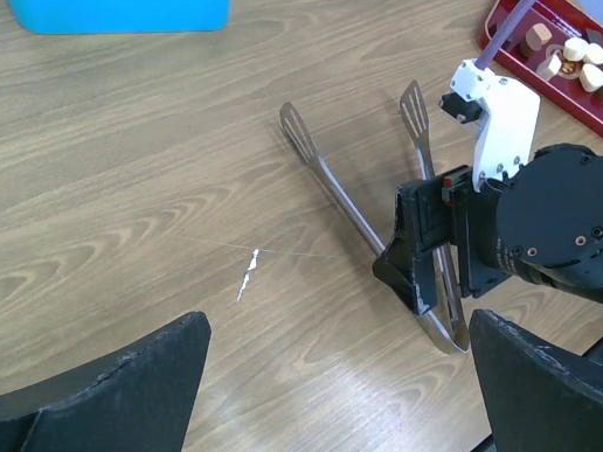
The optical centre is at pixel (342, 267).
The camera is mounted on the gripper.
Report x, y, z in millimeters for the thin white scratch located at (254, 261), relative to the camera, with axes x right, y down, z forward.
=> (-76, -5, 394)
